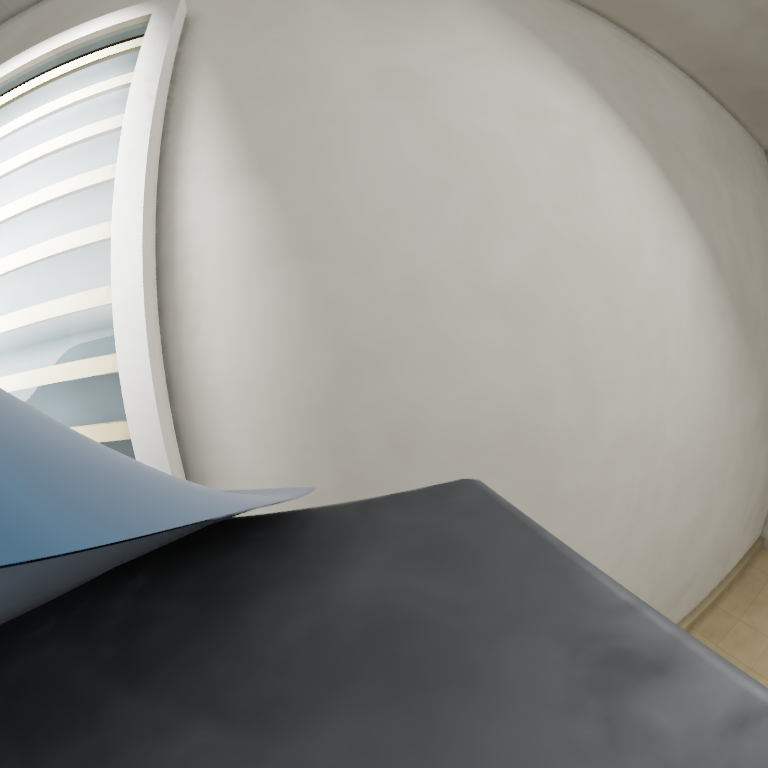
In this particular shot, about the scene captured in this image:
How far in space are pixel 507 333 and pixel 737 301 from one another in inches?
51.28

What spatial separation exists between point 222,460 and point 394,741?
2.060 ft

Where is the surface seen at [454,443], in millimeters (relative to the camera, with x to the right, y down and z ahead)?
(140, 118, 699)

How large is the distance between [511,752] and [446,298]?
0.667 metres

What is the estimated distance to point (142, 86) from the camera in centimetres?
38.9

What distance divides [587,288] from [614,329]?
139 mm

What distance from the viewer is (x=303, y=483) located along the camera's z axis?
0.636m

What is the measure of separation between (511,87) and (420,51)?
0.239 m

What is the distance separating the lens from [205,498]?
0.278 feet

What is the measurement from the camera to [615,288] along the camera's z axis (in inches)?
30.08

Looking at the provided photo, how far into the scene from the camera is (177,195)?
51.4 cm

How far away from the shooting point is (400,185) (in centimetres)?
60.9

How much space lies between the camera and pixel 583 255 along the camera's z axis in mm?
728

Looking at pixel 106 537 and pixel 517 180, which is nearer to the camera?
pixel 106 537

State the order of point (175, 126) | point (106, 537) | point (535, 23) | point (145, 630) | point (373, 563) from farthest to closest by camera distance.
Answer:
point (535, 23), point (175, 126), point (373, 563), point (145, 630), point (106, 537)

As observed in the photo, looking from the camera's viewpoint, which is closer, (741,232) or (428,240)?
(428,240)

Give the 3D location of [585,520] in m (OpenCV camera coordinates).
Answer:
(0.552, 0.374, 0.834)

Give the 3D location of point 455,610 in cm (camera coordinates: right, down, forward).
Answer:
(1.9, 6.0, 8.2)

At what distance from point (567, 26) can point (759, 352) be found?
1.687 meters

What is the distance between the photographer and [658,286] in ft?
2.661

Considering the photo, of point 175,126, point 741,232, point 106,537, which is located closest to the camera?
point 106,537

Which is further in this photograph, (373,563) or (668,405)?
(668,405)

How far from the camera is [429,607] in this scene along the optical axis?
0.084 m
